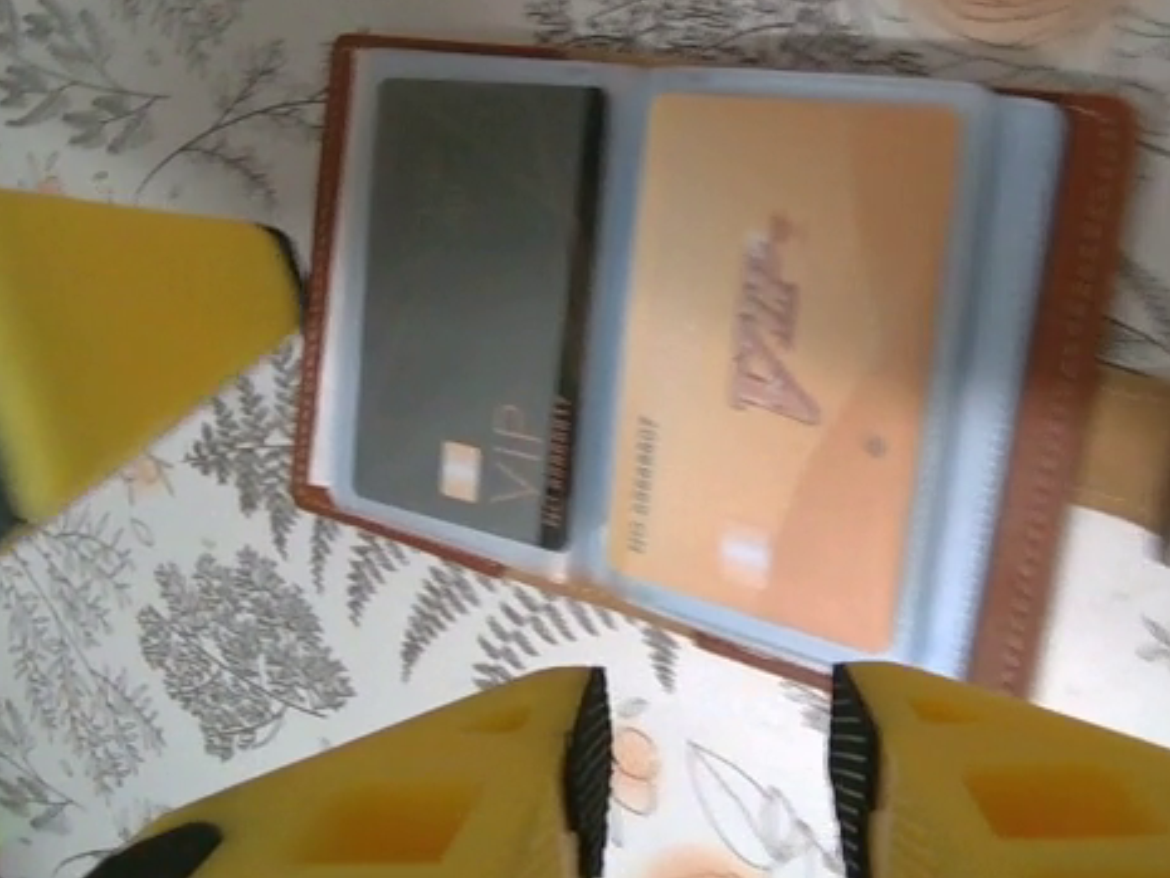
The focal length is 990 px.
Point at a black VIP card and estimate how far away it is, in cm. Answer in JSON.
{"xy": [486, 169], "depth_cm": 18.5}
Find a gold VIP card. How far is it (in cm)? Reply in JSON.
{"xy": [793, 220], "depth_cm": 15.9}
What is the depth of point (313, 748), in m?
0.234
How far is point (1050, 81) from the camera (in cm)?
15.1
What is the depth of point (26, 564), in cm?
28.1
